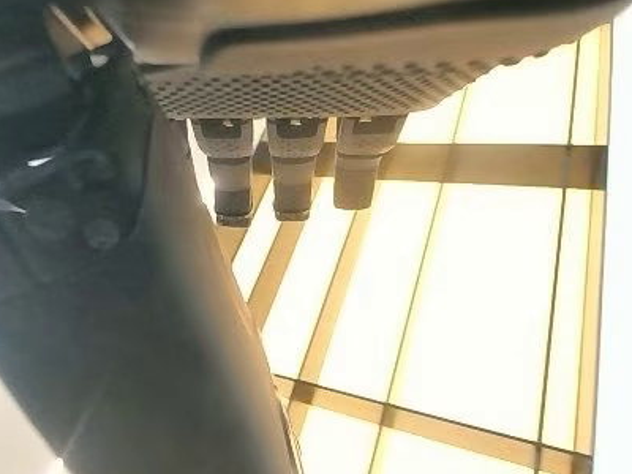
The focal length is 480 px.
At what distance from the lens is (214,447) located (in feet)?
0.239

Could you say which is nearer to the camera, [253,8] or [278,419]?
[253,8]

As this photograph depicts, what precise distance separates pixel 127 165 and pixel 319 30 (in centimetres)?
2.5

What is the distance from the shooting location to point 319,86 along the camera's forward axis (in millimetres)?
70

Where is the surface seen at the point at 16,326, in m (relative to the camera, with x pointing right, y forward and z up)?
(-0.037, 0.053, -0.011)

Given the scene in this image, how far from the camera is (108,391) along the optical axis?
0.061 metres

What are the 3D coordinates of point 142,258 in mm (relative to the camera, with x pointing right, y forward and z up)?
(-21, 56, -3)

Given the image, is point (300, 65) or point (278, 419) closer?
point (300, 65)

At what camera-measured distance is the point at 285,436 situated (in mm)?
94

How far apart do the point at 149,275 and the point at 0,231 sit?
1.7 centimetres

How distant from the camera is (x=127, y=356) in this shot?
60 millimetres

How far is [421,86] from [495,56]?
0.011 m

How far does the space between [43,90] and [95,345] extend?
0.100 ft

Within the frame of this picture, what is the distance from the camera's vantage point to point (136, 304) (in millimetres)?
58

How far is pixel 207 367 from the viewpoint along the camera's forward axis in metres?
0.067

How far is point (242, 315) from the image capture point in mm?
75

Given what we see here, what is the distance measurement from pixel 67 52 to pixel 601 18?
0.182ft

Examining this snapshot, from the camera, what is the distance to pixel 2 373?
0.185 feet

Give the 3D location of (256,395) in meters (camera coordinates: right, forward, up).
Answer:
(-0.010, 0.076, -0.026)

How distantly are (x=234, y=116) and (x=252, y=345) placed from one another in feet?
0.134
